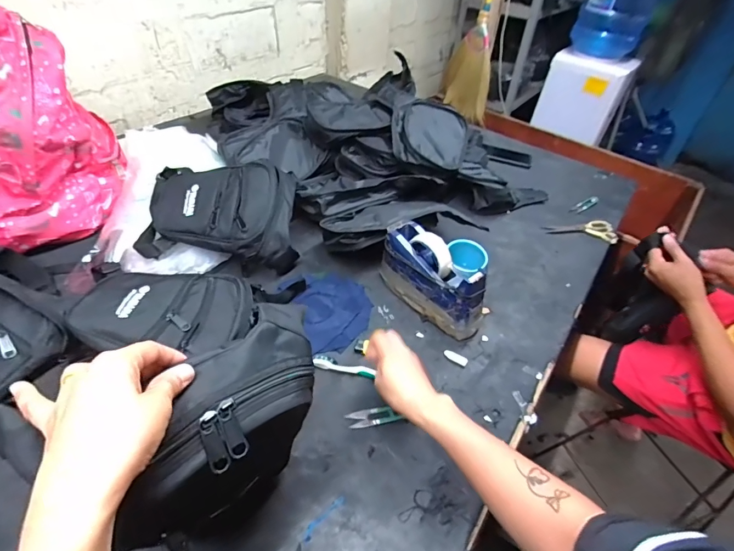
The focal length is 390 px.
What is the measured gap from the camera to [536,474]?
0.392m

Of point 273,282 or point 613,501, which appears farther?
point 613,501

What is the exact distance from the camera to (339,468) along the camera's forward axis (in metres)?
0.496

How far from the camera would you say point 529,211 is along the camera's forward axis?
93.1 centimetres

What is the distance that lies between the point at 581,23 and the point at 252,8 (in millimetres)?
1328

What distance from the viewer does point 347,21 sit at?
4.673 ft

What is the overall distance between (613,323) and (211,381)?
0.952m

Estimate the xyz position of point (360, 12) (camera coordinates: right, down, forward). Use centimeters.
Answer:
(-2.5, -98.7, 143.6)

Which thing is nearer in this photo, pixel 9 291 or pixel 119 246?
pixel 9 291

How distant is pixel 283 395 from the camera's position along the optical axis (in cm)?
33.0

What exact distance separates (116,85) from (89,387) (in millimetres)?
1123

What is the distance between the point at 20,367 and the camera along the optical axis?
0.531 meters

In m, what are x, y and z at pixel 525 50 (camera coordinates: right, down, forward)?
(0.797, -1.131, 1.909)

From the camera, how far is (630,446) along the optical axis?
1.368 m

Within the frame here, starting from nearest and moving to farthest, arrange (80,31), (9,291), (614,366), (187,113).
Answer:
(9,291), (614,366), (80,31), (187,113)

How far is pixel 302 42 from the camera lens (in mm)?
1427

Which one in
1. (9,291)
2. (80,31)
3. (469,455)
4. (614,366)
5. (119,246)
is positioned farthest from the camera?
(80,31)

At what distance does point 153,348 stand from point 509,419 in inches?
18.48

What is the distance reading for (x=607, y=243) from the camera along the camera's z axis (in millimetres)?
880

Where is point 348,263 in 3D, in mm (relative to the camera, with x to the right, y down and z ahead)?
(-37, -25, 786)

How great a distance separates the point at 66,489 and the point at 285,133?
868 millimetres

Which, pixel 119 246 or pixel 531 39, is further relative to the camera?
pixel 531 39

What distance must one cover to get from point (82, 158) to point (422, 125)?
693 mm
